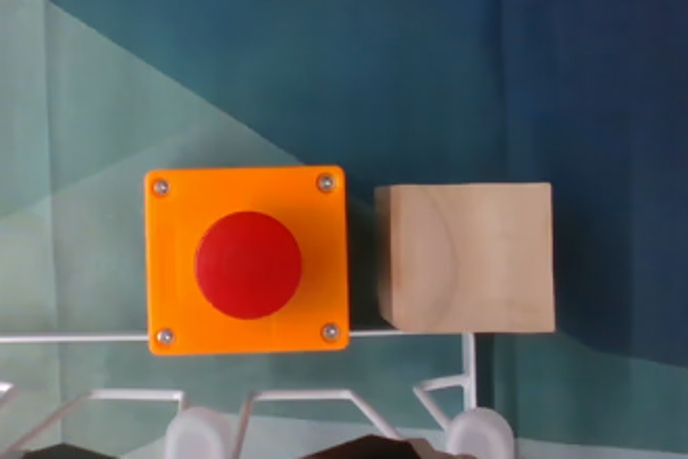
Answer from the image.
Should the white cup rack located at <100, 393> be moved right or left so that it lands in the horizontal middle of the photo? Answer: Right.
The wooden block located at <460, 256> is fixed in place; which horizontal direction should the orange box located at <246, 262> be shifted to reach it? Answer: Right.
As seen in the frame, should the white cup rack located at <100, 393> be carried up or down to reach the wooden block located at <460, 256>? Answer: Up.
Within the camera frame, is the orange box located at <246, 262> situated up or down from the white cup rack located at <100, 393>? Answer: Up.
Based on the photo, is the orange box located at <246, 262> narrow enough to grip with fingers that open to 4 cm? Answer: No.
